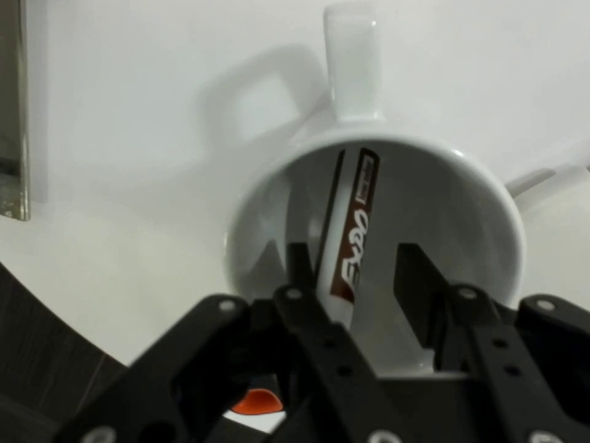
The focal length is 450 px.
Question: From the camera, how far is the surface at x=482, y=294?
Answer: approx. 12.9 cm

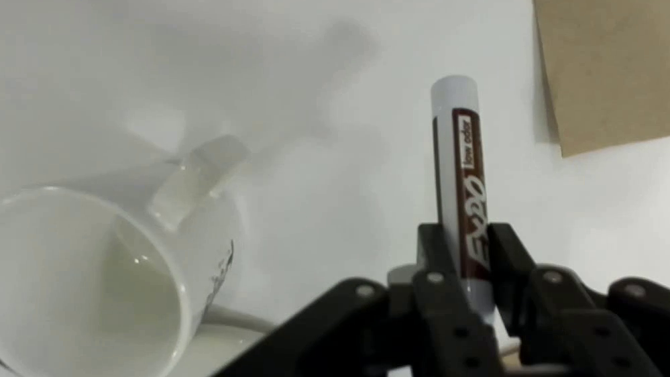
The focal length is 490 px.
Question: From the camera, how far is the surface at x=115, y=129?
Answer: approx. 27.5 cm

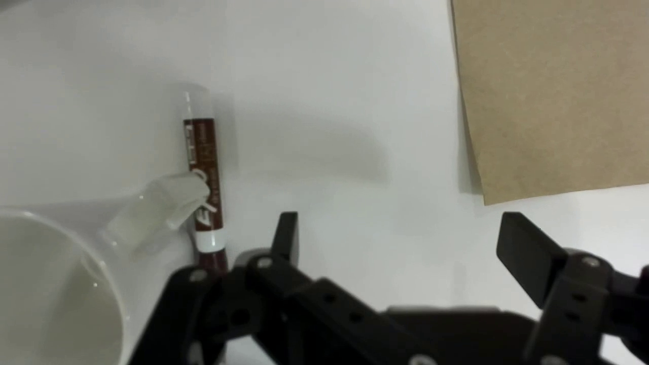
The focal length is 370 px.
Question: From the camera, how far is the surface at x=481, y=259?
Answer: approx. 21.8 cm

